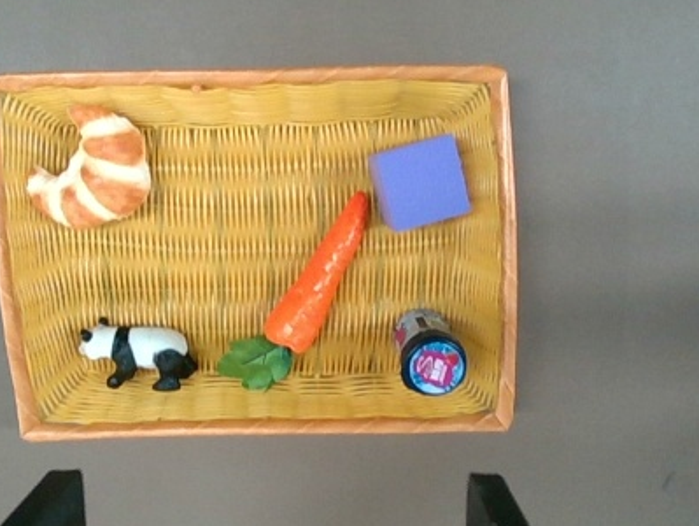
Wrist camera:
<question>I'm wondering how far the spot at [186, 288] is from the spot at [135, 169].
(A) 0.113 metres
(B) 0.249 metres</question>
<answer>A</answer>
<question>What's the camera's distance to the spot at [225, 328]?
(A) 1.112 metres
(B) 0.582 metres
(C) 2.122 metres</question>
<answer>B</answer>
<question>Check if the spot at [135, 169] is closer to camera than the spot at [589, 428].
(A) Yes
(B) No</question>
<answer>A</answer>
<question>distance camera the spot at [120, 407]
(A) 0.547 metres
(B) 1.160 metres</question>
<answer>A</answer>
